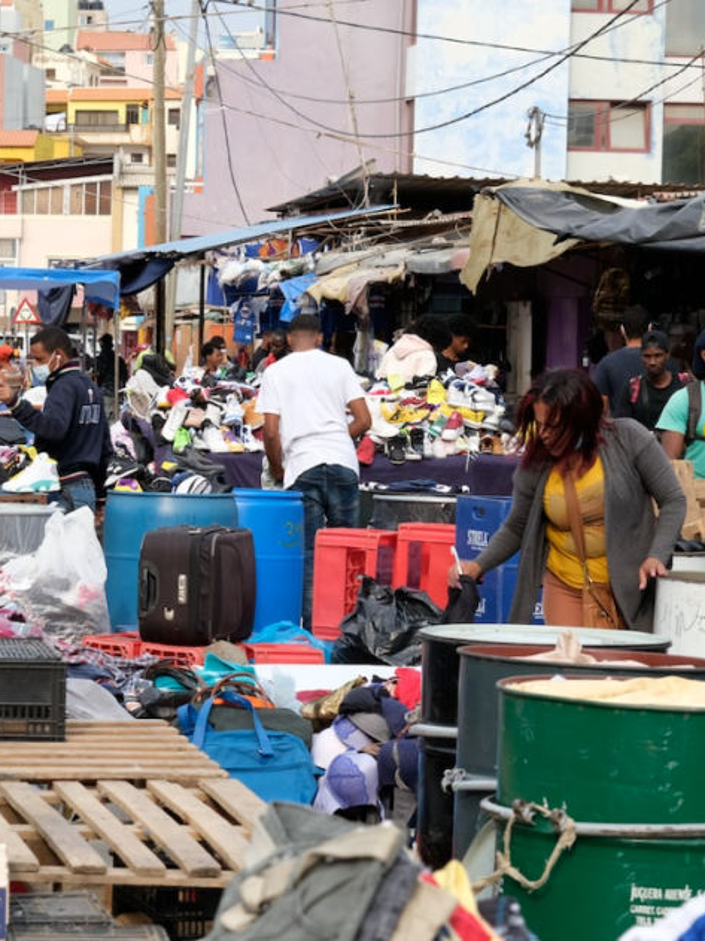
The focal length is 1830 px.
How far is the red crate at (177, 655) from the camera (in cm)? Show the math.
Edges: (140, 651), (205, 656)
True span parallel to the image plane ≈ 31.9 cm
Span in pixels = √((205 − 140)² + (656 − 651)²) = 65 px
Depth = focal length × true span ÷ span in pixels = 1830 × 31.9 ÷ 65 = 898.1 cm
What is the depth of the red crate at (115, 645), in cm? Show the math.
Edges: (81, 641), (142, 641)
True span parallel to the image plane ≈ 31.1 cm
Span in pixels = 142 − 81 = 61 px
Depth = focal length × true span ÷ span in pixels = 1830 × 31.1 ÷ 61 = 933.0 cm
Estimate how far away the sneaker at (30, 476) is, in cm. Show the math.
Edges: (1, 485), (60, 485)
True span parallel to the image plane ≈ 36.6 cm
Span in pixels = 60 − 1 = 59 px
Depth = focal length × true span ÷ span in pixels = 1830 × 36.6 ÷ 59 = 1135.2 cm
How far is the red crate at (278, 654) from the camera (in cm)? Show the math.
Edges: (247, 653), (322, 653)
True span parallel to the image plane ≈ 36.9 cm
Span in pixels = 322 − 247 = 75 px
Depth = focal length × true span ÷ span in pixels = 1830 × 36.9 ÷ 75 = 900.4 cm
